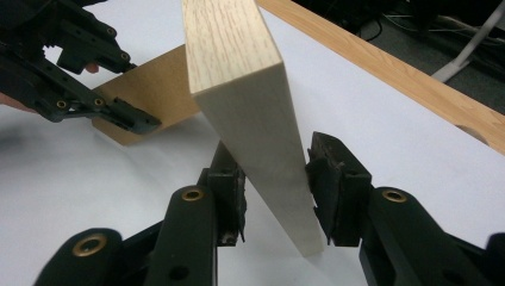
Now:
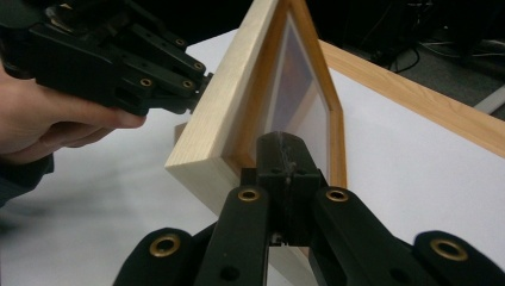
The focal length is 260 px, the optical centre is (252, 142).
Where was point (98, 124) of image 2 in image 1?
moved
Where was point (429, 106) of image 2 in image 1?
[387, 71]
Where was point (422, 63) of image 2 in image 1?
[383, 35]
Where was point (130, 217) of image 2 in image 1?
[58, 184]
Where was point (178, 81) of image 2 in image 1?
moved
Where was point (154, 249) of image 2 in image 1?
on the gripper
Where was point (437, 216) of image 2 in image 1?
[387, 177]
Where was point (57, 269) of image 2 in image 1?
out of view
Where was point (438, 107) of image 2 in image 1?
[396, 72]
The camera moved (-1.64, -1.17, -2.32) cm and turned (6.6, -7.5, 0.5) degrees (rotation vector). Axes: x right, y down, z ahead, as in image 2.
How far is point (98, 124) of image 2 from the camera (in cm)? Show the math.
In image 1: it moved, so can't triangulate
Estimated depth ≈ 14.3 cm
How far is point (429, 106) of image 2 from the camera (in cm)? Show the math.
In image 1: (387, 71)
Lens distortion: small
With the camera's turn undone = (387, 71) rotated by (-6.6, 7.5, -0.5) degrees = (429, 97)
Parallax in y = 97 - 106 = -9 px, too small to triangulate
Estimated depth ≈ 39.8 cm
